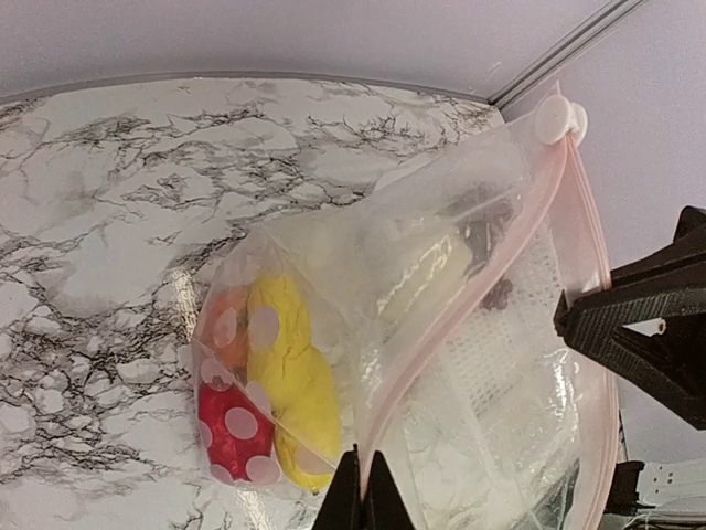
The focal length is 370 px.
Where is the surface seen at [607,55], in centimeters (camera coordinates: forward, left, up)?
(52.0, -47.2, 41.3)

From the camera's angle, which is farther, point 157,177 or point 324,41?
point 324,41

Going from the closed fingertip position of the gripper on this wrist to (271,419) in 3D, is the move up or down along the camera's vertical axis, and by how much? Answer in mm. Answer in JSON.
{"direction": "down", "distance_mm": 52}

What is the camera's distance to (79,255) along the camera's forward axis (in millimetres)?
284

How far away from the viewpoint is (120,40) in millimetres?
310

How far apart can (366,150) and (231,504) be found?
0.45 metres

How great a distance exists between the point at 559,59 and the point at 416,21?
0.35 metres

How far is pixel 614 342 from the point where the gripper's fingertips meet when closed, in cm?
8.5

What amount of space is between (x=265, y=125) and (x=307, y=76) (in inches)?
4.97

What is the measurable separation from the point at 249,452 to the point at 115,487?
14.5cm

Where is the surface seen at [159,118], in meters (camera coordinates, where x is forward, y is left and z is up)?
(0.360, 0.230, 0.175)

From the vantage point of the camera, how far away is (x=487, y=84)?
2.192 ft

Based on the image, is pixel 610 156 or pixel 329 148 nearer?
pixel 329 148

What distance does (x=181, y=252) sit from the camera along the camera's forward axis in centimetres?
33.5

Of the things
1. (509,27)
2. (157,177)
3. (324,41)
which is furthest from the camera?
(509,27)

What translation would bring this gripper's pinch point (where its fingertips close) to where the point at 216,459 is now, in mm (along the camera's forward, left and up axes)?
(156, 112, -92)

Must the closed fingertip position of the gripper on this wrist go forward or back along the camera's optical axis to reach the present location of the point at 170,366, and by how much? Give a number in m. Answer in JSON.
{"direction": "forward", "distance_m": 0.207}

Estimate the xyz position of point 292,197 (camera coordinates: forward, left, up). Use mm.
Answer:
(413, 76, 85)

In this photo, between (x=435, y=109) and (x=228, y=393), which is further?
(x=435, y=109)

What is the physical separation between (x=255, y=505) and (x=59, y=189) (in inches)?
14.40

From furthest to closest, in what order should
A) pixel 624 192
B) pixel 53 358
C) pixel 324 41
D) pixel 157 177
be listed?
pixel 624 192, pixel 324 41, pixel 157 177, pixel 53 358

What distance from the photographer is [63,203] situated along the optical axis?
0.29 metres

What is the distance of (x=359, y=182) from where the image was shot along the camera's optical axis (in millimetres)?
465

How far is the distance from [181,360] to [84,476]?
5.78 inches

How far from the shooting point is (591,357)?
3.97 inches

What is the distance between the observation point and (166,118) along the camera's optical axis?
36.4cm

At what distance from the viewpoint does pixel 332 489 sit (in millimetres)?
72
